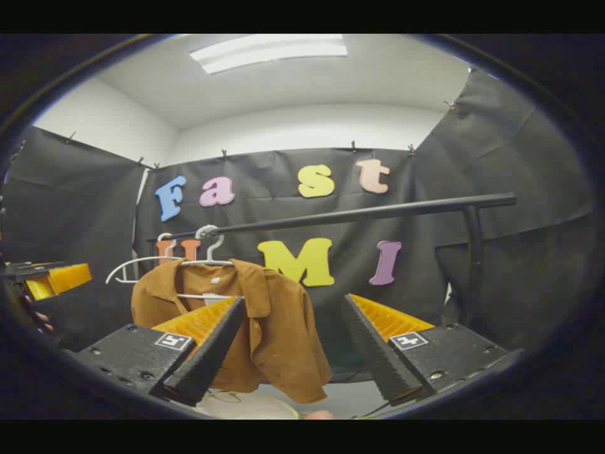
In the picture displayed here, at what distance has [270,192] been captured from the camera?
1320 millimetres

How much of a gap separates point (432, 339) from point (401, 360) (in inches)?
0.84

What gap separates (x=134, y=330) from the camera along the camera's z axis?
66 millimetres

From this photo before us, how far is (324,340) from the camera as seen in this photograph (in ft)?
3.170

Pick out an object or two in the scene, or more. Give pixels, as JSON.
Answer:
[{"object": "black rail", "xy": [353, 215]}, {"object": "white hanger", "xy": [202, 260]}, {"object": "empty hanger", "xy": [133, 268]}]

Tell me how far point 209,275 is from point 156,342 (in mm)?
403

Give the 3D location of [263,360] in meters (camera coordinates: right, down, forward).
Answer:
(-0.082, 0.336, 0.367)

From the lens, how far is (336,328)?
98.1cm

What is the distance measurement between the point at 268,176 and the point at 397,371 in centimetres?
139.6

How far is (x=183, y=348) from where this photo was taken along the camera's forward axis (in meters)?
0.063

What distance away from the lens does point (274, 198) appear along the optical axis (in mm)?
1297

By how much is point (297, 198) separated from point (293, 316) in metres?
0.949

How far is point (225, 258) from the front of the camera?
1218mm

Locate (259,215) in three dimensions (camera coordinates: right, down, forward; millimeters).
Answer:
(-266, -87, 1274)

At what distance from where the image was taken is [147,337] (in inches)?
2.49
